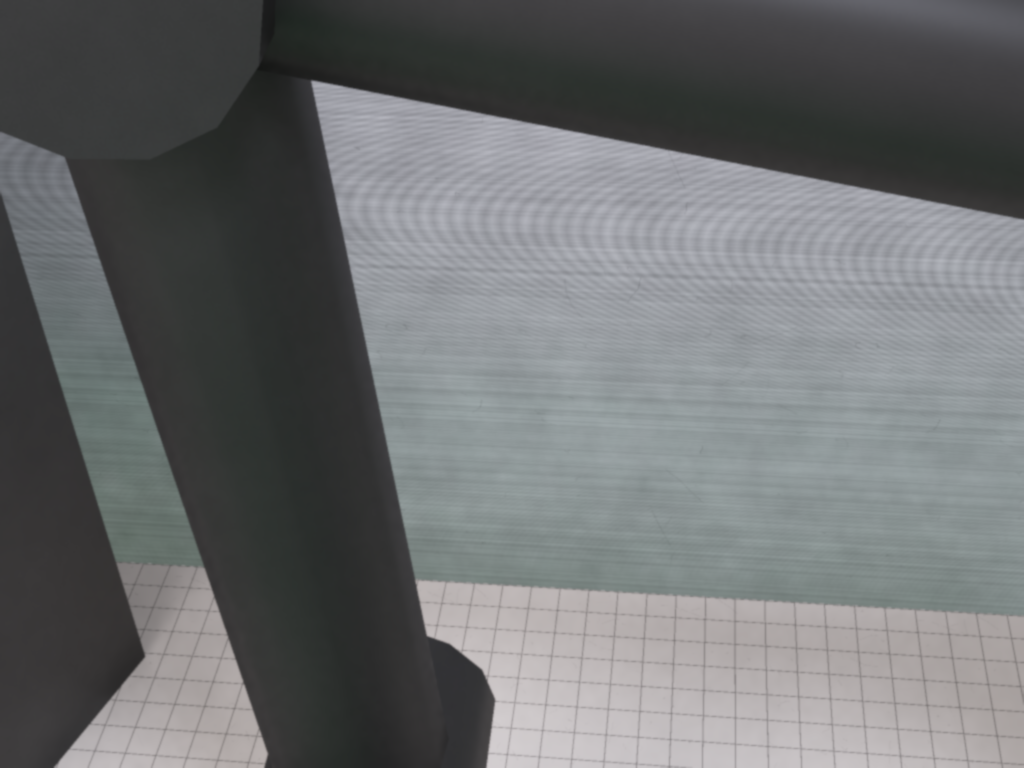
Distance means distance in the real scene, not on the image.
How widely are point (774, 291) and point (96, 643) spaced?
0.54 meters

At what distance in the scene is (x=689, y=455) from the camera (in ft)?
3.87

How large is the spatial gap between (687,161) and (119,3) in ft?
2.21

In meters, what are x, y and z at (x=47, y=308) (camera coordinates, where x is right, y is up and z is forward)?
(-0.374, 0.061, 1.161)

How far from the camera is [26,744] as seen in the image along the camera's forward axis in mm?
899

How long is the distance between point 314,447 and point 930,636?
617 mm

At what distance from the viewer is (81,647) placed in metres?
0.93

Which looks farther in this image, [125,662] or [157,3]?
[125,662]

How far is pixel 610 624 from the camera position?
1006 mm

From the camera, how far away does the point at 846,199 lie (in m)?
1.01

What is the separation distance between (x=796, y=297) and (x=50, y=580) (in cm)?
55.8

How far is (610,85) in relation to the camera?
0.39 metres

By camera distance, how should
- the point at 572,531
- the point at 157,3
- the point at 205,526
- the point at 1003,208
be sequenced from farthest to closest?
the point at 572,531, the point at 205,526, the point at 1003,208, the point at 157,3

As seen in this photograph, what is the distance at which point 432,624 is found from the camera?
39.87 inches

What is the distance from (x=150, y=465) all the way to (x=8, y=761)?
40.9cm

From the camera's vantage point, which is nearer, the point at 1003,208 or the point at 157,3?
the point at 157,3

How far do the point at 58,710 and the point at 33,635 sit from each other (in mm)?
70

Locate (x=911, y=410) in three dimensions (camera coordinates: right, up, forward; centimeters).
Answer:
(31.1, -2.1, 112.3)

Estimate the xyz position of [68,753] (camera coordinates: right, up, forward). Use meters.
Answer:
(-0.289, -0.241, 0.941)

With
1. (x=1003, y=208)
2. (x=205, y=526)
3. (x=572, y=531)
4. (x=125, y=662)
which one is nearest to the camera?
(x=1003, y=208)

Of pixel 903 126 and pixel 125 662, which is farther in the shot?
pixel 125 662

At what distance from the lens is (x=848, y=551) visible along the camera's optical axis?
1229mm

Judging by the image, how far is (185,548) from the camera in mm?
1326
